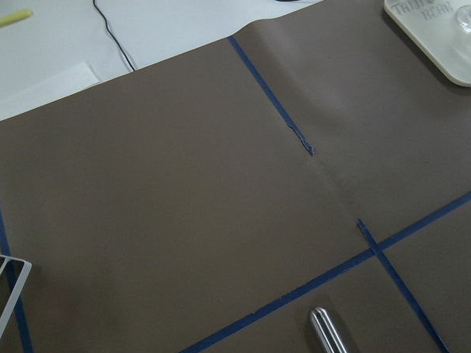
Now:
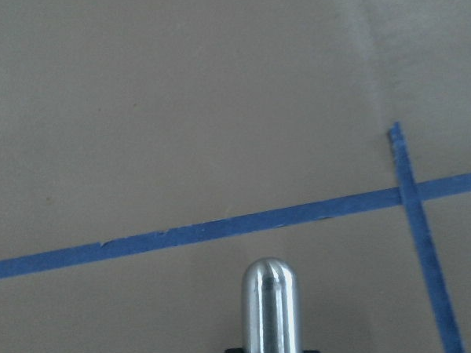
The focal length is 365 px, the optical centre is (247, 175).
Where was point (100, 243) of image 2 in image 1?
[253, 312]
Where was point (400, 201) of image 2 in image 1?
[374, 254]
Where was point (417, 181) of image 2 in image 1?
[377, 242]
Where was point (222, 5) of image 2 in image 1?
[263, 184]
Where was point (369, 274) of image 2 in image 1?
[372, 289]
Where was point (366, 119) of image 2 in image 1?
[346, 221]
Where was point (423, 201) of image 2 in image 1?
[383, 251]
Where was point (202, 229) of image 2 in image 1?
[296, 292]
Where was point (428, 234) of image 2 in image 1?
[389, 264]
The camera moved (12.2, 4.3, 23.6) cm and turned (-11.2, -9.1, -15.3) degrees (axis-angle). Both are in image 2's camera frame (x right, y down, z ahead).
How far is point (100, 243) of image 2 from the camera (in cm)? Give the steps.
Match in image 1: (253, 312)
Lens distortion: small
Without the rotation = (253, 312) rotated by (11.2, 9.1, 15.3) degrees = (283, 241)
Parallax in x = 283 − 100 = 183 px
Pixels from centre = 283 − 247 = 36 px
Depth = (focal length × move right − pixels from centre × move ahead) ÷ parallax = (365 × 12.2 − 36 × 23.6) ÷ 183 = (4453 − 849.6) ÷ 183 = 3603.4 ÷ 183 = 19.7 cm
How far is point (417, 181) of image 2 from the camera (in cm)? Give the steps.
Match in image 1: (377, 242)
Lens distortion: small
Without the rotation = (377, 242) rotated by (11.2, 9.1, 15.3) degrees = (427, 214)
Parallax in y = 214 − 181 = 33 px
Pixels from centre = 214 − 175 = 39 px
Depth = (focal length × move down − pixels from centre × move ahead) ÷ parallax = (365 × 4.3 − 39 × 23.6) ÷ 33 = (1569.5 − 920.4) ÷ 33 = 649.1 ÷ 33 = 19.7 cm
